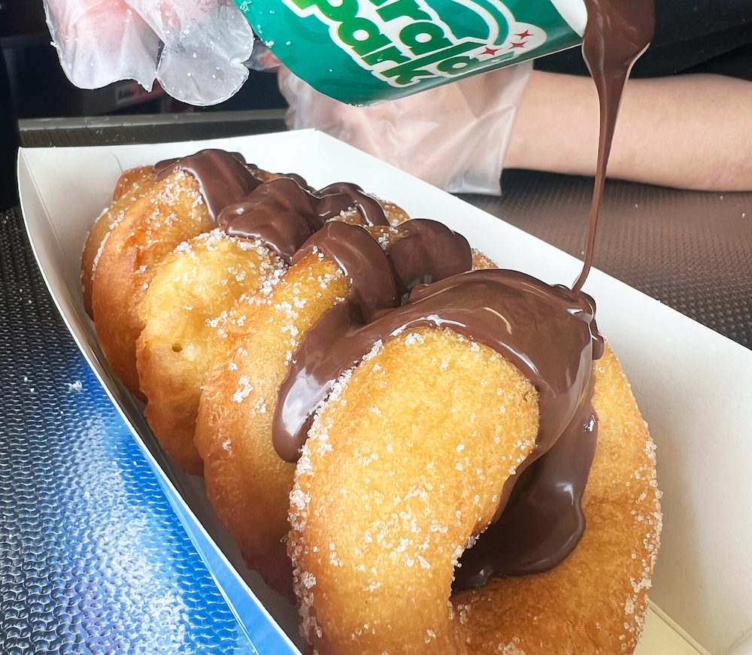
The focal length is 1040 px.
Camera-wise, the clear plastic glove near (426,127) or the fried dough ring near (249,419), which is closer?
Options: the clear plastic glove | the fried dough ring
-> the fried dough ring
